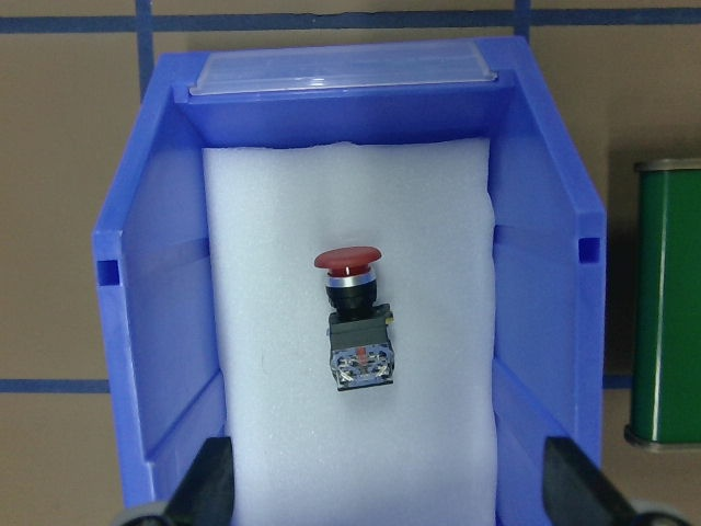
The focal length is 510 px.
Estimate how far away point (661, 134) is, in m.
0.328
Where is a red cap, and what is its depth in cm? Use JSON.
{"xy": [352, 260], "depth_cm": 27.3}
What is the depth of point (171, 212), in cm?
25.3
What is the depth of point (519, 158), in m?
0.254
